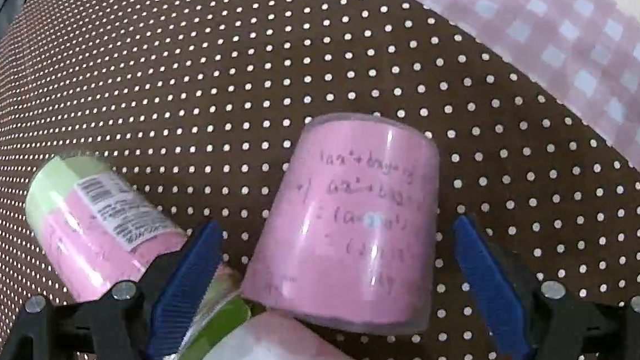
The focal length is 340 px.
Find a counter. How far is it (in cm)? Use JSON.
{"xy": [233, 46], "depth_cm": 20.4}
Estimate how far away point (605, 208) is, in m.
0.13
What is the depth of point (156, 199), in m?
0.18
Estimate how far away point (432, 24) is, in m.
0.18
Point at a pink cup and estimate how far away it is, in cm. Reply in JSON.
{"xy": [350, 225], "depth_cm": 9.8}
